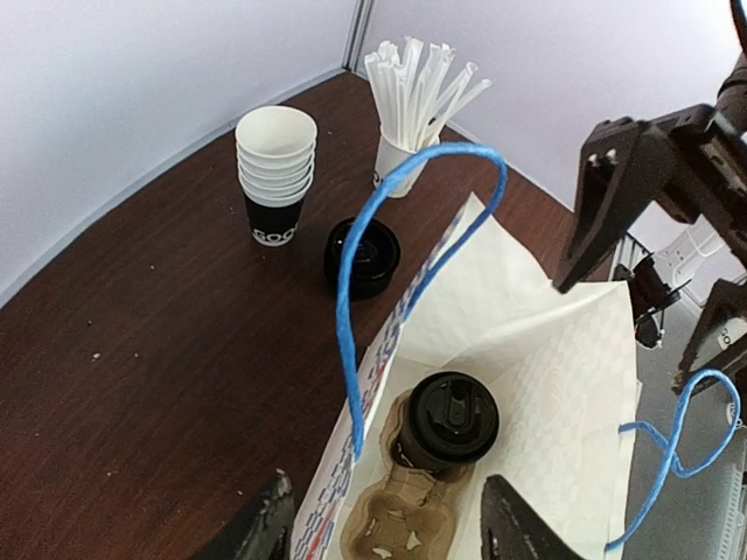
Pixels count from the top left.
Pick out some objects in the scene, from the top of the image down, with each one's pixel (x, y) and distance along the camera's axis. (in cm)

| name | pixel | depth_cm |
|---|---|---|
| white straw cup | [267, 137] | 40.2 |
| stacked paper cup | [276, 145] | 40.6 |
| white straw cup | [390, 156] | 54.2 |
| black cup lid | [376, 258] | 48.0 |
| white paper bag | [559, 372] | 30.0 |
| black cup lid | [454, 417] | 32.3 |

